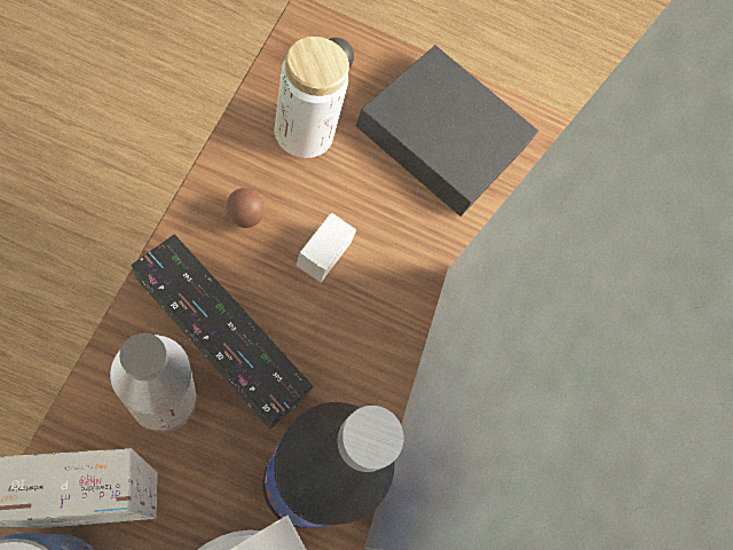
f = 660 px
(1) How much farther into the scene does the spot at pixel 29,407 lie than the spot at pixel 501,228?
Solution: I'd say 0.690m.
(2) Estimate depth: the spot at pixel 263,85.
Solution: 0.738m.
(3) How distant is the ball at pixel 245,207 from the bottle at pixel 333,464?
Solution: It's about 0.343m.
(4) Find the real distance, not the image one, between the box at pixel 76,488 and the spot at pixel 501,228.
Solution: The distance is about 0.354m.
